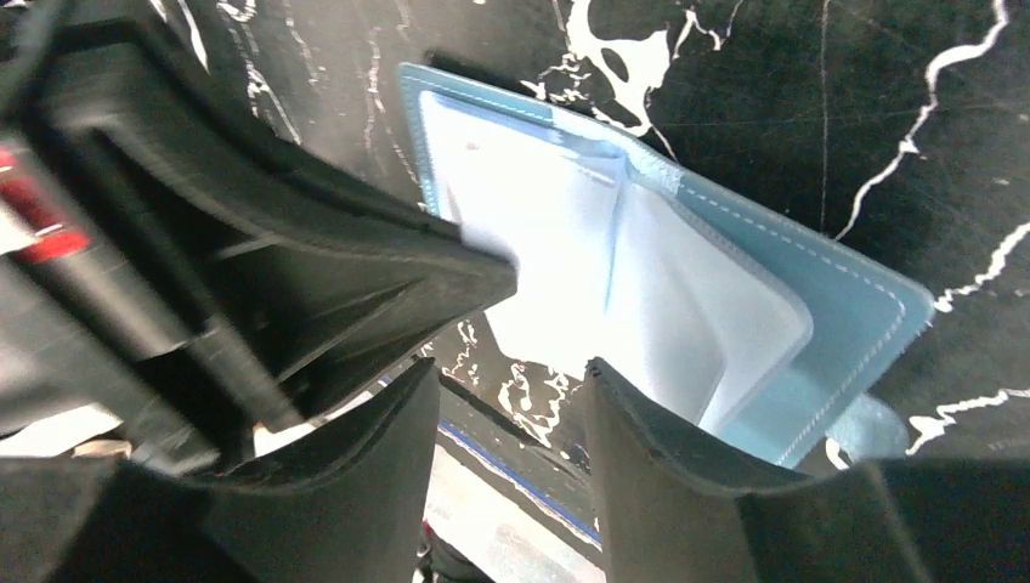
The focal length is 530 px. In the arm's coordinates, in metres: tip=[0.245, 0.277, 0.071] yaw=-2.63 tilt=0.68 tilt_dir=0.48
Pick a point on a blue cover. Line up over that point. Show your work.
Blue cover: at (870, 306)
Where the gripper would land: (587, 282)
Offset right in the image ≈ 0.068 m
Offset up in the image ≈ 0.043 m (measured parallel to the ground, though from here the point appears below the landing spot)
Image right, in the arm's axes = (cos(yaw), sin(yaw)) = (cos(-2.63), sin(-2.63)) = (-0.872, -0.490)
Image up, in the arm's axes = (-sin(yaw), cos(yaw)) = (0.490, -0.872)
Move = offset right · image right + offset up · image up = 0.068 · (-0.872, -0.490) + 0.043 · (0.490, -0.872) = (-0.038, -0.071) m
New position = tip + move = (0.245, 0.277) + (-0.038, -0.071) = (0.207, 0.206) m
Length of the move = √((-0.038)² + (-0.071)²) = 0.081 m
Lined up before the move (within 0.02 m)? 0.081 ≥ 0.02, so no
